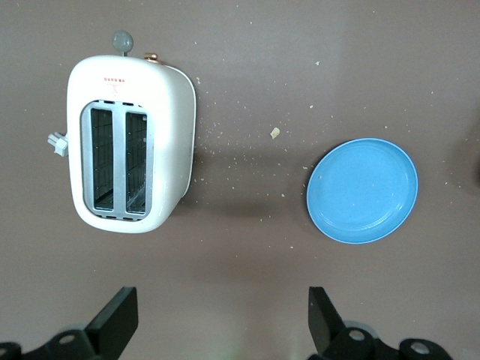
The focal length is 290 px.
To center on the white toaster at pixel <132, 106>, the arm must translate left.
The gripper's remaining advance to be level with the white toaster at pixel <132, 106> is 187 mm.
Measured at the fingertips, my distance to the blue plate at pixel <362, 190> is 436 mm.
